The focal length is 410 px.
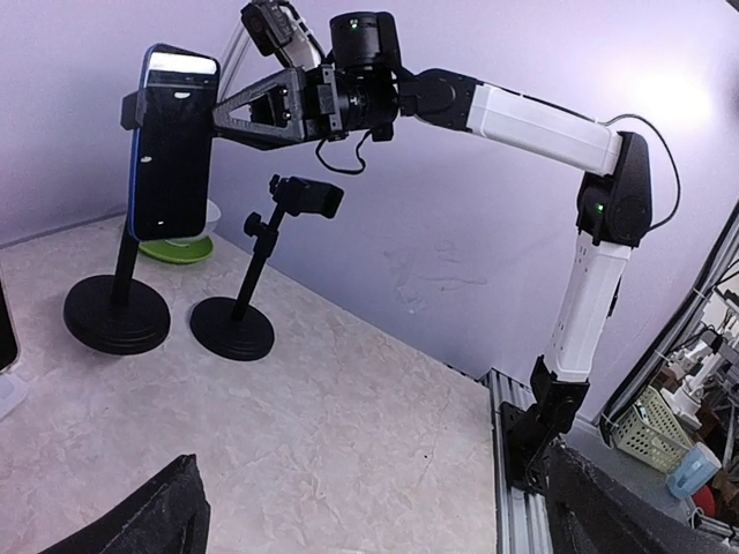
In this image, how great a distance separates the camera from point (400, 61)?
369 millimetres

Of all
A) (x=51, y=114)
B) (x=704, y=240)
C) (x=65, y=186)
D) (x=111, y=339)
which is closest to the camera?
(x=111, y=339)

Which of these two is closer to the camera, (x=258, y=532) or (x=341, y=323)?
(x=258, y=532)

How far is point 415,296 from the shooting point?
76.7 centimetres

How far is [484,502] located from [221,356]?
14.27 inches

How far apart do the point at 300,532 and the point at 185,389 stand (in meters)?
0.18

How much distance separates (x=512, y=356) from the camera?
29.93 inches

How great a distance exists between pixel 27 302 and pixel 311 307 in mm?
429

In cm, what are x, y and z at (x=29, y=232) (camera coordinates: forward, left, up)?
(44.8, 49.9, 6.6)

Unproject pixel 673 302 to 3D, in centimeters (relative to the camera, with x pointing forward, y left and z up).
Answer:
(65.2, -59.9, -5.0)

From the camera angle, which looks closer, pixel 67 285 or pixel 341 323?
pixel 67 285

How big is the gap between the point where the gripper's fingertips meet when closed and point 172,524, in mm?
51

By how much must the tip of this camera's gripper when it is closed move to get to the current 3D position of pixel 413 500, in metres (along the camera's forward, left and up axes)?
(0.298, -0.045, -0.188)

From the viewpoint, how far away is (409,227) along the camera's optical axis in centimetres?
73.1

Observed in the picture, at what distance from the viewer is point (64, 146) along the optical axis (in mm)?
440

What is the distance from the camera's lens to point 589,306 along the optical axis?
0.45 metres

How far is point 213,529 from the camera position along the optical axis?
266 millimetres

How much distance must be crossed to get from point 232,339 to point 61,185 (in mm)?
358

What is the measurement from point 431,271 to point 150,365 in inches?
20.11

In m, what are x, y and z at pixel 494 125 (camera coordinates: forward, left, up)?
(0.372, -0.122, 0.151)

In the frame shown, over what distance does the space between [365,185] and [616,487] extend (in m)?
0.69

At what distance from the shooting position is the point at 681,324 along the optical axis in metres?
0.64

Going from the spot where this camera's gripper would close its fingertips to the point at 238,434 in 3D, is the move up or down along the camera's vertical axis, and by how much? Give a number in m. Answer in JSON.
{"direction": "down", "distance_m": 0.103}

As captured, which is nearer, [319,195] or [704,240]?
[319,195]

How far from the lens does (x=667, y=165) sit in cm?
58.6

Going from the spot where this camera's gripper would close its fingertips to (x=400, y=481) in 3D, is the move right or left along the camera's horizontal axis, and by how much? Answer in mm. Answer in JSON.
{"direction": "right", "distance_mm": 31}

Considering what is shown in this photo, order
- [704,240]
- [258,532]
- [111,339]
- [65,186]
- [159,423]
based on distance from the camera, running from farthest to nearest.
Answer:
[704,240] → [65,186] → [159,423] → [111,339] → [258,532]
